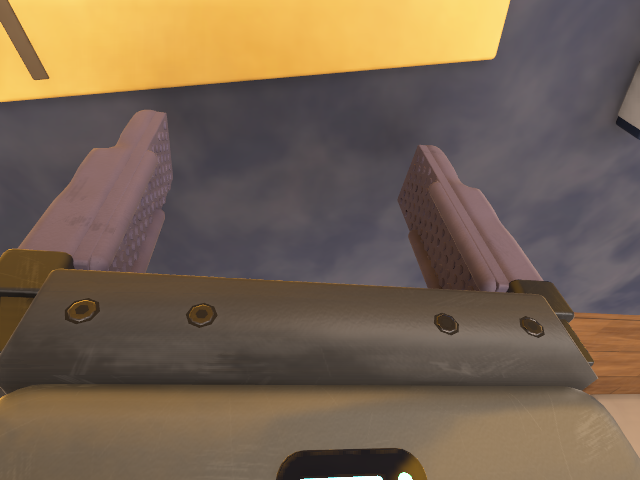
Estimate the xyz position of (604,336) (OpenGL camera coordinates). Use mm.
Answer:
(1445, -490, -1892)

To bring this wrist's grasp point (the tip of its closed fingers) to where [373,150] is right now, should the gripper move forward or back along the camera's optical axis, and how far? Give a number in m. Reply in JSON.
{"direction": "forward", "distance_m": 0.033}

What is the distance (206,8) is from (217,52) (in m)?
0.01

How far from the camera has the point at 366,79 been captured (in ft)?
0.52

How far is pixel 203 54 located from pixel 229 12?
0.060 ft

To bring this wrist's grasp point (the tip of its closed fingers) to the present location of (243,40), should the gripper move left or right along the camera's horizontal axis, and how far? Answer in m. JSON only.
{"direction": "left", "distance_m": 0.019}

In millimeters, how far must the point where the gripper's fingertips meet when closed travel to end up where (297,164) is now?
34

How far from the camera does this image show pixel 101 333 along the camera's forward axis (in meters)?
0.06

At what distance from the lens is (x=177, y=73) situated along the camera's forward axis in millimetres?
145

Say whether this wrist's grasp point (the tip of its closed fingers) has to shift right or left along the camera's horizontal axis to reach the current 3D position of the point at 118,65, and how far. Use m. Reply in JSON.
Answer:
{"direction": "left", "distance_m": 0.066}

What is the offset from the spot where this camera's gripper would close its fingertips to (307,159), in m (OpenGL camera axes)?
(0.004, 0.008, -0.032)

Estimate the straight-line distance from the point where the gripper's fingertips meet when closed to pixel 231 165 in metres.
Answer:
0.04

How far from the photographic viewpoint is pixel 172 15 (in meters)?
0.13

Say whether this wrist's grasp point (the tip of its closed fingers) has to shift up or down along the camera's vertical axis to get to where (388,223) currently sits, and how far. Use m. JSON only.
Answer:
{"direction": "down", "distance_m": 0.022}

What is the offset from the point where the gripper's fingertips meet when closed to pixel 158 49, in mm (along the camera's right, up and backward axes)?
(-50, 39, 11)

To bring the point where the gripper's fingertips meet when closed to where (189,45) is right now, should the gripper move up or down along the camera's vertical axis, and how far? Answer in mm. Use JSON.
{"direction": "up", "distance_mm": 41}

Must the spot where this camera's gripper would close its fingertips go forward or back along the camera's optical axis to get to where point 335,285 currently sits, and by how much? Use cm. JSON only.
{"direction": "back", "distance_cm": 7.9}

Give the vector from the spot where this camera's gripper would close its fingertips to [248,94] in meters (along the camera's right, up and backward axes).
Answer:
(-0.020, 0.030, -0.008)

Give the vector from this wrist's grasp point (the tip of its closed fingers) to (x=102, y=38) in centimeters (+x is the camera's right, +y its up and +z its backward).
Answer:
(-6.9, 4.1, 1.5)

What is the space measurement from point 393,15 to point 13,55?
0.459ft
